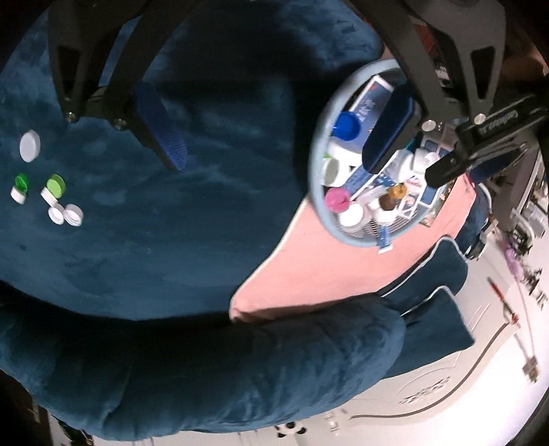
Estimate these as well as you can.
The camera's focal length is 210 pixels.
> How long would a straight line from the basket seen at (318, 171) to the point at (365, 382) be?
roughly 74.9 cm
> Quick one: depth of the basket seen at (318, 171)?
roughly 19.2 cm
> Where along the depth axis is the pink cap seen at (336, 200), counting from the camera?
roughly 23.3 cm
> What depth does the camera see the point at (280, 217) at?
roughly 30.6 cm
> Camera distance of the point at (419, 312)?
roughly 58.2 cm
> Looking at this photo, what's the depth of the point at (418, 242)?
roughly 48.0 cm
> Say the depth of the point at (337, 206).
roughly 23.9 cm
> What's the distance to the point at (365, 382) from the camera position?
roughly 54.9 cm
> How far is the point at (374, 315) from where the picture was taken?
roughly 54.5 cm
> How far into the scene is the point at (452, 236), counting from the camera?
roughly 51.3 cm
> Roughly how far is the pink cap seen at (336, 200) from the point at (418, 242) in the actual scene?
roughly 40.3 cm
